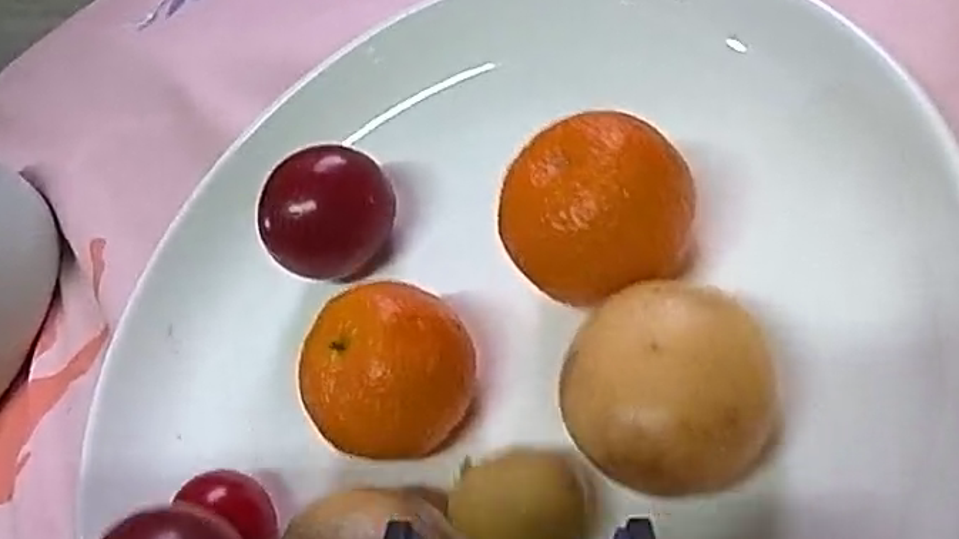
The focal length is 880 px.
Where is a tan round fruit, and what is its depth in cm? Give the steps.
Position in the image: (664, 382)
Endpoints: (560, 388), (775, 388)
Apparent size = 775 − 560 = 215 px
Physical size ≈ 4.4 cm
Distance = focal length × physical size / apparent size = 880 × 4.4 / 215 = 18.0 cm
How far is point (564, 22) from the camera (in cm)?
24.9
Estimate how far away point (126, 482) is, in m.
0.250
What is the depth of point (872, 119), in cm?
18.3
